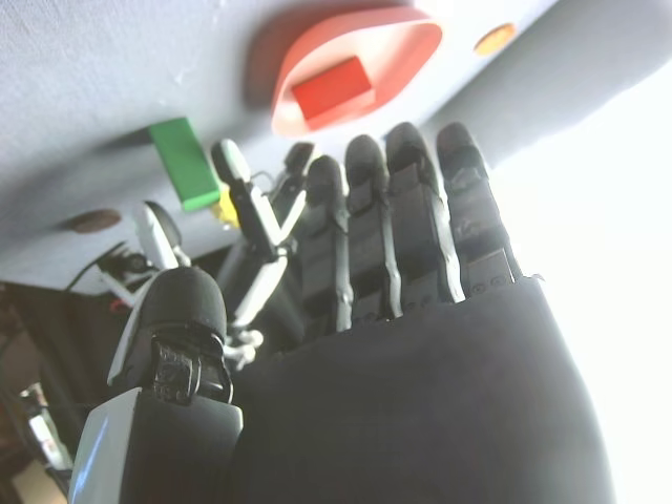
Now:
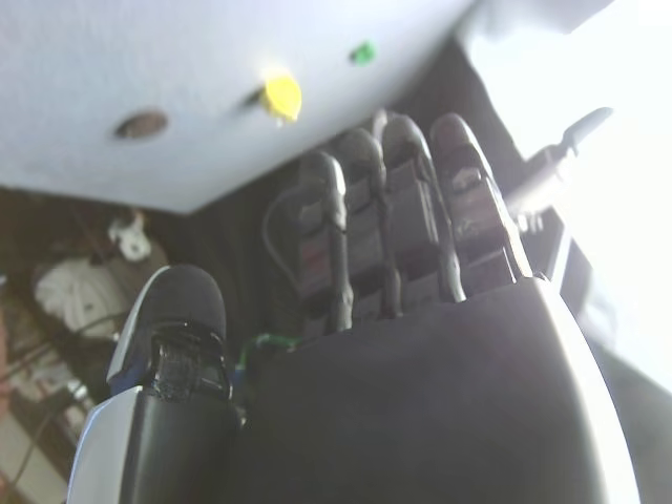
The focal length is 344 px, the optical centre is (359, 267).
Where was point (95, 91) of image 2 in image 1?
[64, 195]
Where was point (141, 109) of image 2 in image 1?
[99, 209]
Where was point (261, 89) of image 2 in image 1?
[216, 200]
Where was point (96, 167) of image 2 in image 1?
[28, 253]
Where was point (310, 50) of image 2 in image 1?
[264, 176]
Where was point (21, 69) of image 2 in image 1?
[6, 177]
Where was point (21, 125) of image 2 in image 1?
out of view
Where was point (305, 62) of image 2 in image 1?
[257, 183]
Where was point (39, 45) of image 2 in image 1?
[34, 162]
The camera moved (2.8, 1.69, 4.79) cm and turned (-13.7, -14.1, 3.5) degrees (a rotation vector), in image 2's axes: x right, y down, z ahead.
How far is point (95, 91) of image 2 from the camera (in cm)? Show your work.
Match in image 1: (64, 195)
Lens distortion: small
Corrected for the turn = (64, 195) rotated by (13.7, 14.1, -3.5) degrees = (168, 137)
Shift in x = 168 - 95 = 73 px
Pixels from centre = 168 - 359 = -191 px
Depth = (focal length * move right - pixels from centre * move ahead) / shift = (344 * 2.8 - (-191) * 4.79) / 73 = (963.2 - (-914.89)) / 73 = 1878.09 / 73 = 25.7 cm
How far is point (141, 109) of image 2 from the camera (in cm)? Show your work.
Match in image 1: (99, 209)
Lens distortion: small
Corrected for the turn = (99, 209) rotated by (13.7, 14.1, -3.5) degrees = (197, 147)
Shift in x = 197 - 141 = 56 px
Pixels from centre = 197 - 359 = -162 px
Depth = (focal length * move right - pixels from centre * move ahead) / shift = (344 * 2.8 - (-162) * 4.79) / 56 = (963.2 - (-775.98)) / 56 = 1739.18 / 56 = 31.1 cm
